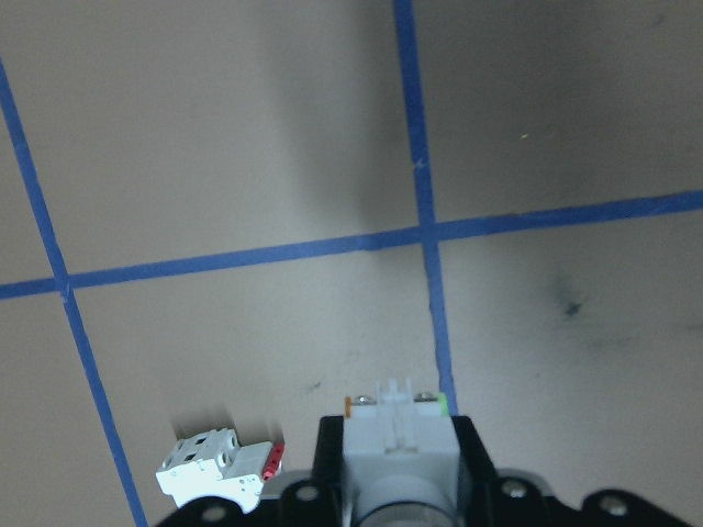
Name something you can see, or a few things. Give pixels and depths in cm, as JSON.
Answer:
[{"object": "button", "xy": [272, 460], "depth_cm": 32.7}, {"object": "white breaker", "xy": [214, 471], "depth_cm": 31.5}]

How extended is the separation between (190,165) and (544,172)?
0.204m

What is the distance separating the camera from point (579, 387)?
316 millimetres

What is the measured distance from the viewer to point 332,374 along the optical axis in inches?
12.94

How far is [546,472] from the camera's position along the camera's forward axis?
334 millimetres

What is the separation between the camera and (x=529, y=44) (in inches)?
10.50

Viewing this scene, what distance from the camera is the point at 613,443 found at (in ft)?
1.063

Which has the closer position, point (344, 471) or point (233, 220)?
point (344, 471)

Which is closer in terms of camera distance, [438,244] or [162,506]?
[438,244]

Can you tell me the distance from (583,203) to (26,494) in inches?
17.30

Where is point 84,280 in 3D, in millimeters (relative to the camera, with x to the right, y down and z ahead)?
(-176, 13, 326)

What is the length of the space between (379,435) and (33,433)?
33.7 centimetres

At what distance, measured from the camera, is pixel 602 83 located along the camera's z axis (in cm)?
26.9

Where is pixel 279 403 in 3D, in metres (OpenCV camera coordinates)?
(-0.052, 0.095, 0.338)

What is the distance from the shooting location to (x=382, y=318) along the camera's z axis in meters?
0.315

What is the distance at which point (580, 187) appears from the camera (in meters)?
0.284

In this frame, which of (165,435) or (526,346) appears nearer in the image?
(526,346)

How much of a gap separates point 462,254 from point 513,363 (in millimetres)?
78
